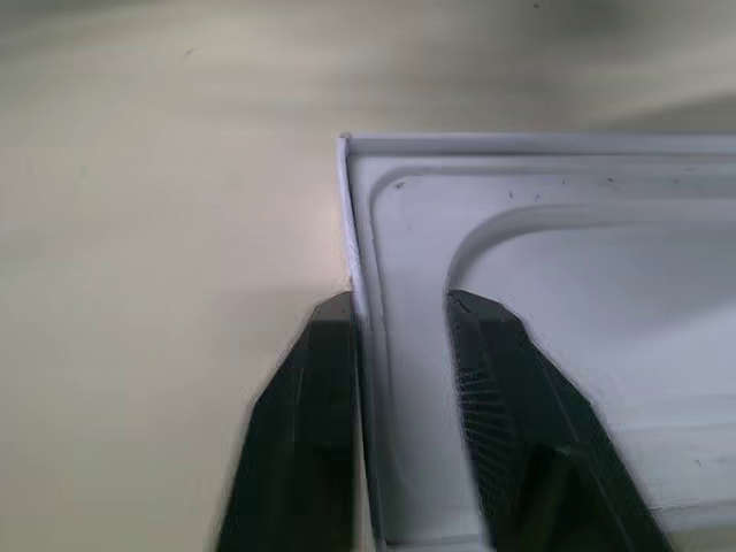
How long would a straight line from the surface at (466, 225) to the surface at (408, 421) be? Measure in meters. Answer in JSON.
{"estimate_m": 0.049}

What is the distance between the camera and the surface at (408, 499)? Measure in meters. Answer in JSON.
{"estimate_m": 0.083}

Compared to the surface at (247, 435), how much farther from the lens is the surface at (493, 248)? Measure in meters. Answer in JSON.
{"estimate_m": 0.046}

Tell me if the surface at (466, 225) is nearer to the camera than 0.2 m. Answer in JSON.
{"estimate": true}

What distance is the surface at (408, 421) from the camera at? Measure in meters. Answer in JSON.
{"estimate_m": 0.088}

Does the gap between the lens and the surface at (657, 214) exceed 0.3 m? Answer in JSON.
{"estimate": false}

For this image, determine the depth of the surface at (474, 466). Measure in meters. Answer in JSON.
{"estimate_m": 0.074}

